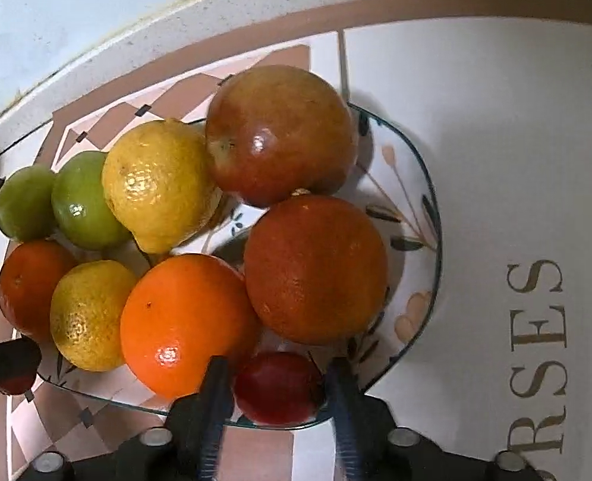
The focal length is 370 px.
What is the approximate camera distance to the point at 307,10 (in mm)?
246

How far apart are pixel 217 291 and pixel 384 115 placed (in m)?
0.132

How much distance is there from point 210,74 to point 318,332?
0.737 feet

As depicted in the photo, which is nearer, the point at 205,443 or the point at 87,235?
the point at 205,443

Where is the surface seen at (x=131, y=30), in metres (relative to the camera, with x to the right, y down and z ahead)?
(-0.139, -0.188, 0.261)

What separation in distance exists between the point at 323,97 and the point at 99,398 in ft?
0.587

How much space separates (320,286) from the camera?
11.3 cm

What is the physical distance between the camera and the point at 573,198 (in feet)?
0.465

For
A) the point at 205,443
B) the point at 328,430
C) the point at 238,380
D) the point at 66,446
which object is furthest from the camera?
the point at 66,446

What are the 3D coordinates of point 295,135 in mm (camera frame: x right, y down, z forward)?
(0, -38, 129)

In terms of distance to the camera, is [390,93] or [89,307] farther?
[390,93]

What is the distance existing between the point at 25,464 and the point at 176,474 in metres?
0.273

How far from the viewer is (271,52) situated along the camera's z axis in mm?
243

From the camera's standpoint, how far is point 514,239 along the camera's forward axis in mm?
147

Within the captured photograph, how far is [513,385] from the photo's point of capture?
0.126m

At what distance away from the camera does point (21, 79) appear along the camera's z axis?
0.971ft

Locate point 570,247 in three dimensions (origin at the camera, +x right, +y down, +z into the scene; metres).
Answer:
(0.128, 0.000, 0.136)

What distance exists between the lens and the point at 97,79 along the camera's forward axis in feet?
1.007

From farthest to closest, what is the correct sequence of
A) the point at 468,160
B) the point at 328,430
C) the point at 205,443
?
the point at 468,160 → the point at 328,430 → the point at 205,443

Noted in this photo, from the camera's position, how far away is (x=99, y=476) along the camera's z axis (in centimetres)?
5.8

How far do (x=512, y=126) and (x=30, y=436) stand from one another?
392 millimetres

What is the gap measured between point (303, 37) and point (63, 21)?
0.220 meters

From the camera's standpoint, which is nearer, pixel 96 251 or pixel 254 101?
pixel 254 101
